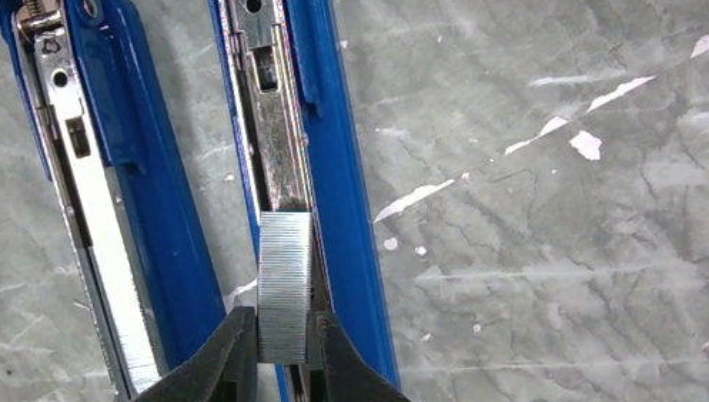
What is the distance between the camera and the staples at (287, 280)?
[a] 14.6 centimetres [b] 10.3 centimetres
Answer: [a] 14.6 centimetres
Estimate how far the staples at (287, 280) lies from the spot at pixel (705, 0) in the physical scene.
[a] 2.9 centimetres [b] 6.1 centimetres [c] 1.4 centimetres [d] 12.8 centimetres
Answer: [d] 12.8 centimetres
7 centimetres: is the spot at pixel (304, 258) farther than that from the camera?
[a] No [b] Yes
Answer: [b] Yes
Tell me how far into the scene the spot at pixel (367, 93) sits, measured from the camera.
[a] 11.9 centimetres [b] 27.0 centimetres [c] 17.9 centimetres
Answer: [c] 17.9 centimetres
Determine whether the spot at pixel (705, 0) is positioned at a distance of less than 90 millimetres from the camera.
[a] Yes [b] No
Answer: [b] No
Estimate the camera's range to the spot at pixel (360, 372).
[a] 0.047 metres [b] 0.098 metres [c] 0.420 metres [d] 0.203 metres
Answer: [b] 0.098 metres
